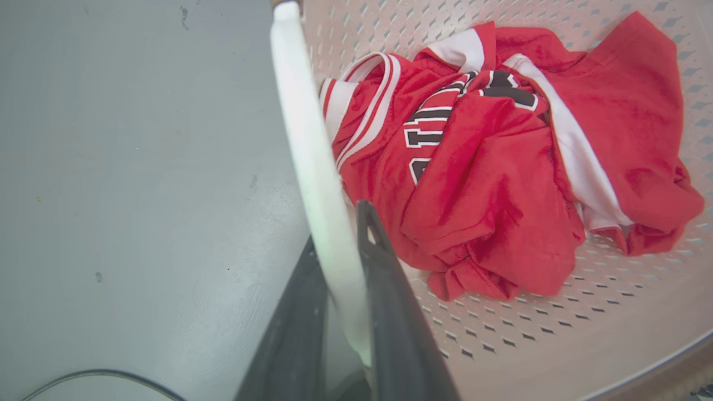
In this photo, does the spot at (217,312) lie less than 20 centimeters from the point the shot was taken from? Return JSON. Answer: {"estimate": false}
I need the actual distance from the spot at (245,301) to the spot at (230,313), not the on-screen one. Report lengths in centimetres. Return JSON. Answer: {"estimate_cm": 2.0}
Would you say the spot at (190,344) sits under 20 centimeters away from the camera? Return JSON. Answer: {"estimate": false}
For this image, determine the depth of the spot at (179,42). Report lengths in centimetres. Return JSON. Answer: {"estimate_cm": 26.9}
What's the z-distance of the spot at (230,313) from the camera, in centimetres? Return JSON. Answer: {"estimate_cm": 27.7}
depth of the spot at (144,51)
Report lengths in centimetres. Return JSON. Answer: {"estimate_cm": 27.3}
